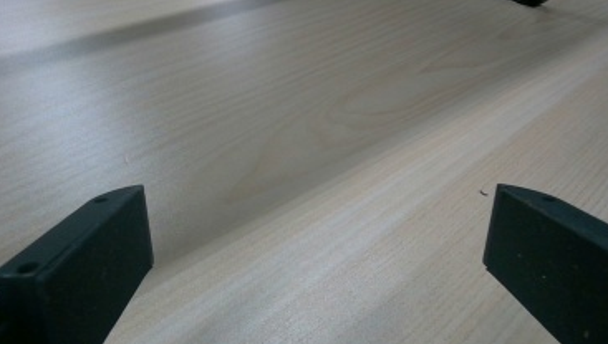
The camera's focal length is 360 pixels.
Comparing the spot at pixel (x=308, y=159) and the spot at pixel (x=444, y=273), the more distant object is the spot at pixel (x=308, y=159).
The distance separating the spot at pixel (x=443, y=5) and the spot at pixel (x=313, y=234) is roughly 12.6 inches.
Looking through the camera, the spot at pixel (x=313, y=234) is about 6.4 inches away.
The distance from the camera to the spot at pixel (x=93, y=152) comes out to 7.6 inches.
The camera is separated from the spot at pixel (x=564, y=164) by 8.0 inches.
